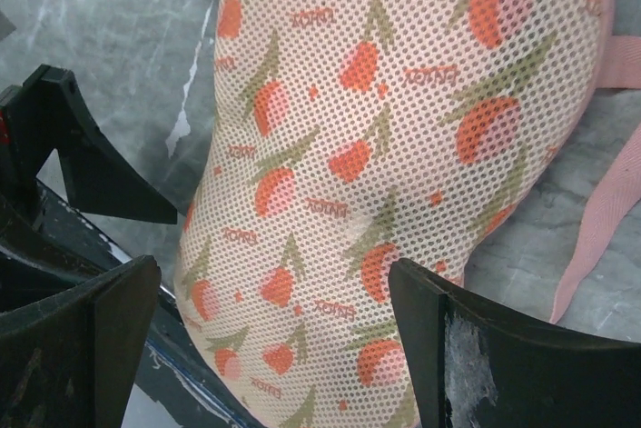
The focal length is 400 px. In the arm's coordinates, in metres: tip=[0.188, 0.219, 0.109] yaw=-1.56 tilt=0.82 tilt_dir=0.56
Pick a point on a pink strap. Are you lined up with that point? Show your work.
Pink strap: at (636, 54)
Where the gripper would land if lowered vertically: (331, 236)
Gap right in the picture ~ 0.117 m
Gap up in the picture ~ 0.082 m
Picture right, in the arm's axes = (cos(yaw), sin(yaw)) = (cos(-1.56), sin(-1.56)) = (0.011, -1.000)
Picture up, in the arm's axes = (-sin(yaw), cos(yaw)) = (1.000, 0.011)
Move = gap right * picture right + gap up * picture up = 0.117 * (0.011, -1.000) + 0.082 * (1.000, 0.011) = (0.083, -0.116) m
Target = tip + move = (0.188, 0.219) + (0.083, -0.116) = (0.271, 0.103) m
Length of the move = sqrt(0.083**2 + (-0.116)**2) = 0.143 m
Lined up (within 0.02 m)? 0.143 >= 0.02, so no
